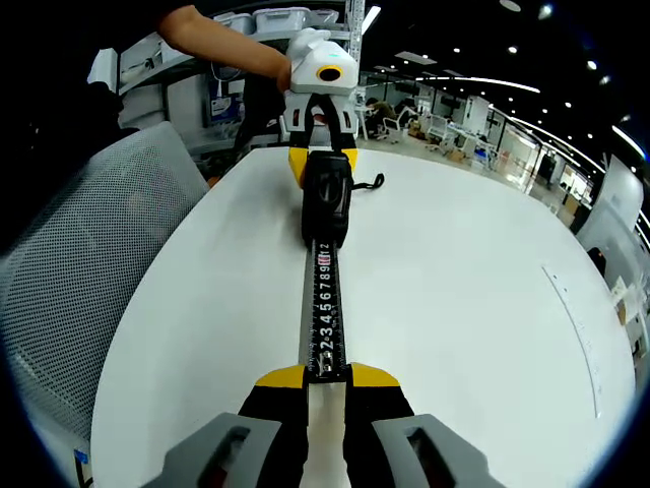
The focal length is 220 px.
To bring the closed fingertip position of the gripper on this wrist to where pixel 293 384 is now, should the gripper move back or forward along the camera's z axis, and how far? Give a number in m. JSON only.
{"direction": "back", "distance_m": 0.046}

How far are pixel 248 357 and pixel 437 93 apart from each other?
613.8cm

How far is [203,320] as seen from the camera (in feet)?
0.496

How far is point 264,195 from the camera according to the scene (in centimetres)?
31.2

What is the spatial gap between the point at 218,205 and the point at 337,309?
247 mm

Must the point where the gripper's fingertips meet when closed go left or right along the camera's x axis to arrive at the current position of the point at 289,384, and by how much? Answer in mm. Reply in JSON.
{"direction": "left", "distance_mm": 20}

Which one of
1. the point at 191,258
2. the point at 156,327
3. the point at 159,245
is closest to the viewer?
the point at 156,327

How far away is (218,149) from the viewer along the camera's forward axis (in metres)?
1.041

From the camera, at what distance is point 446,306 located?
175 millimetres

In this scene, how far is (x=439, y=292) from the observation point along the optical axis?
0.617 feet

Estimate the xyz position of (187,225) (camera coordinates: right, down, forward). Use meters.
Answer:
(-0.194, -0.046, 0.249)

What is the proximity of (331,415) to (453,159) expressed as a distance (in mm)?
4683

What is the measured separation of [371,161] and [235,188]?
31.8cm

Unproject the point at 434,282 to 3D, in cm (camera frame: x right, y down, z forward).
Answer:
(10.7, 2.4, 19.8)

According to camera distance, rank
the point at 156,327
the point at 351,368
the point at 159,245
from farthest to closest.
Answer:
the point at 159,245, the point at 156,327, the point at 351,368

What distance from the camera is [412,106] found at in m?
4.073

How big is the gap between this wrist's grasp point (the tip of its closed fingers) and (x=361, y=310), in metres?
0.055

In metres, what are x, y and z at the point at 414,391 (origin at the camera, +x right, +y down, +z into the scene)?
(0.060, 0.093, 0.120)

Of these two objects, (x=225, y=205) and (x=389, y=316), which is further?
(x=225, y=205)

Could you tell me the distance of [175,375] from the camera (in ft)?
0.367

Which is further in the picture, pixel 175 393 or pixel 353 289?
pixel 353 289

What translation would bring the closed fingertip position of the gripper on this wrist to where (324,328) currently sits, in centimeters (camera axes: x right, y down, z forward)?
(-0.6, -1.6, 0.9)

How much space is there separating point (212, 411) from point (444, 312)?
7.91 inches

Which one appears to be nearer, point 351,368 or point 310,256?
point 351,368

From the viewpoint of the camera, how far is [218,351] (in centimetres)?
13.4

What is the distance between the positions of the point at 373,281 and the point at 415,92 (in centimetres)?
588.0

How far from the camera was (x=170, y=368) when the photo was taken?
115 mm
